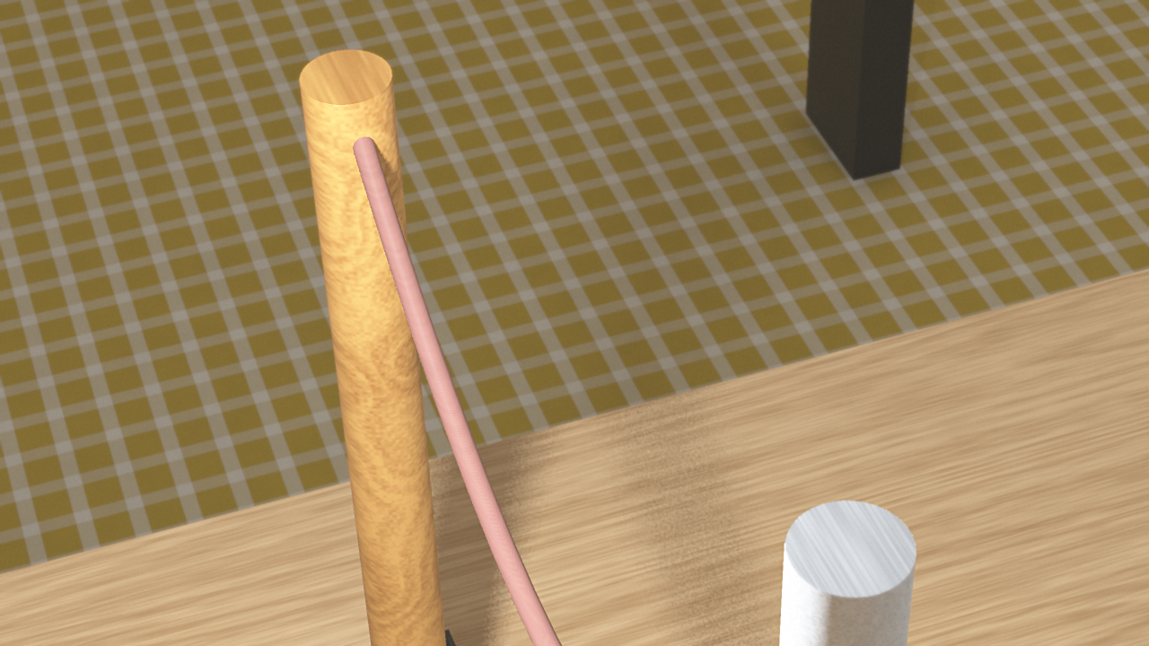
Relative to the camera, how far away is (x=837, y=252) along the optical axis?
6.829 ft

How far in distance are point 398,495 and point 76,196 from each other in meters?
1.57

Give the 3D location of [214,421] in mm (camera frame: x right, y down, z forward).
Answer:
(-292, 80, 1946)

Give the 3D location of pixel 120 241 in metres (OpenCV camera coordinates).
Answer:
(-0.400, -0.072, 2.117)

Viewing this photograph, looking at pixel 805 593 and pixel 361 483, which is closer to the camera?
pixel 805 593

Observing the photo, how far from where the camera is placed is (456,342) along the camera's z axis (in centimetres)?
200.9

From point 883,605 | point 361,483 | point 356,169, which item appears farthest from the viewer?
point 361,483

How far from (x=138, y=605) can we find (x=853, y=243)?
1330mm

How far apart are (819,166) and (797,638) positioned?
1865 millimetres

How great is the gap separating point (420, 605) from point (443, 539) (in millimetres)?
162

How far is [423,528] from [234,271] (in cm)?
144.0

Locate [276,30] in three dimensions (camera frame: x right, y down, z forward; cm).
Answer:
(-29.1, -28.6, 235.0)

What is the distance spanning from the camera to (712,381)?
6.448 ft

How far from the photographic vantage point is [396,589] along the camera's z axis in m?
0.68

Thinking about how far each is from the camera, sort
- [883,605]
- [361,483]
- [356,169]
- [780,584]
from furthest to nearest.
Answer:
[780,584], [361,483], [356,169], [883,605]

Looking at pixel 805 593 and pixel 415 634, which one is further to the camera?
pixel 415 634

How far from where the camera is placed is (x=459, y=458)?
551mm

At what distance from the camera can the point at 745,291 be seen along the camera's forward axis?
204.7cm

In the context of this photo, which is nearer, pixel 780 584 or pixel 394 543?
pixel 394 543

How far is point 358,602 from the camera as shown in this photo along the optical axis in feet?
2.72

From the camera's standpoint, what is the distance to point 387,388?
62.9cm

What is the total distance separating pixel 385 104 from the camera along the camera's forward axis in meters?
0.57

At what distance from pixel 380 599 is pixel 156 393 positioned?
4.324ft
